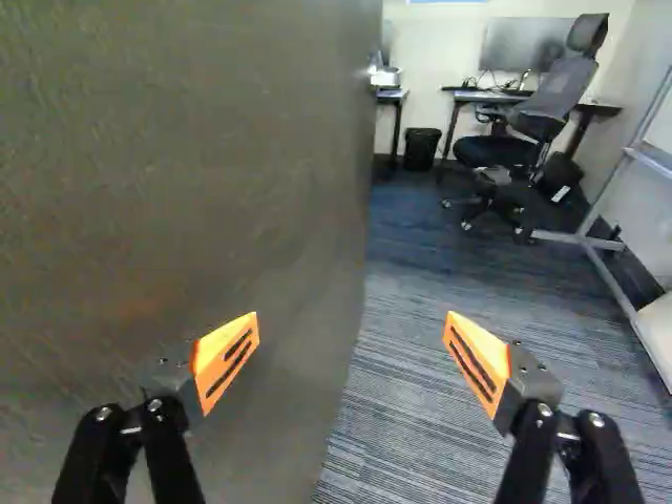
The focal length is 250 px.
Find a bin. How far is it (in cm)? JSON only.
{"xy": [422, 147], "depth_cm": 262.7}
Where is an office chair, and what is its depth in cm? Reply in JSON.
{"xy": [513, 141], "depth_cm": 168.4}
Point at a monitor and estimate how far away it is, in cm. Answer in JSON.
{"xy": [520, 43], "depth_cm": 199.4}
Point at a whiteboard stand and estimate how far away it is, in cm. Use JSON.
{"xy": [606, 272], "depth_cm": 133.1}
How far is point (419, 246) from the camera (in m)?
1.70
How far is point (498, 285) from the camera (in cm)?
141.4
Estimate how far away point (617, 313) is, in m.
1.25
